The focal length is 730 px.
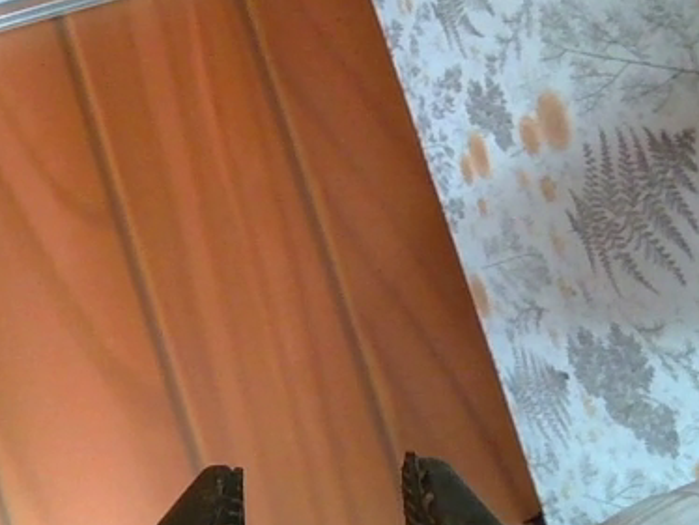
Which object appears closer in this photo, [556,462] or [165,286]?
[556,462]

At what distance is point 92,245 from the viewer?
0.79 metres

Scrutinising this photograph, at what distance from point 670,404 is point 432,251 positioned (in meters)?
0.41

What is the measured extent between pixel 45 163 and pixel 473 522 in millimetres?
810

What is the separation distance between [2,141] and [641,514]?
777 millimetres

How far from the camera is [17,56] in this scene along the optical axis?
2.616 ft

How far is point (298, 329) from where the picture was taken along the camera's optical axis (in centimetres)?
81.2

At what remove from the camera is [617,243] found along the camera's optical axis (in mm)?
452

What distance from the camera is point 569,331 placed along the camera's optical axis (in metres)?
0.56

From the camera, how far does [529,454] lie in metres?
0.76

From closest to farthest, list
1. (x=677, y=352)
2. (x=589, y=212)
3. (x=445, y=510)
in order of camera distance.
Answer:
1. (x=445, y=510)
2. (x=677, y=352)
3. (x=589, y=212)

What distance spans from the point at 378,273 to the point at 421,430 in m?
0.18

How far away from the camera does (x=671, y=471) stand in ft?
1.56

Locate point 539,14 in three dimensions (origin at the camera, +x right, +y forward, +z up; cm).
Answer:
(11.7, 45.4, 15.4)

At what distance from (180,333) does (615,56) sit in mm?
552

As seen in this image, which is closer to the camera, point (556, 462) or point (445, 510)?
point (445, 510)

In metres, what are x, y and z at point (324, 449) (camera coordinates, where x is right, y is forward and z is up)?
(-0.029, 0.806, -0.206)

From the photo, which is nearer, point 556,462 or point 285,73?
point 556,462

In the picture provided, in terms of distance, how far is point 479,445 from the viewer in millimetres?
831

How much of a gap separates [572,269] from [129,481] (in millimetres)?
521

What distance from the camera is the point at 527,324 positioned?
25.31 inches

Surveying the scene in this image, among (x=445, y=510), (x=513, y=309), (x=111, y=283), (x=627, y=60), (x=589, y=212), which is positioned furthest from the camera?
(x=111, y=283)

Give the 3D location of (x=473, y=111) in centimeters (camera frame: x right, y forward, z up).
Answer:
(10.2, 60.8, 12.5)
